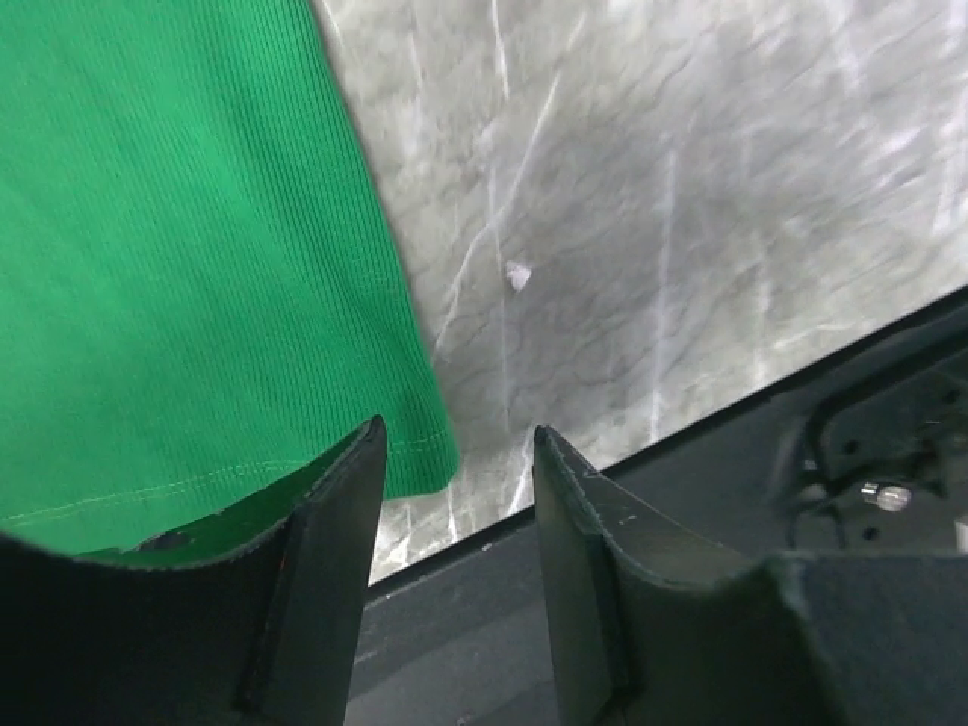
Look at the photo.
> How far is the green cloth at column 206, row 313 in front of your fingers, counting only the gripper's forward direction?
30 millimetres
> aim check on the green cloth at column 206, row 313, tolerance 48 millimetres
no
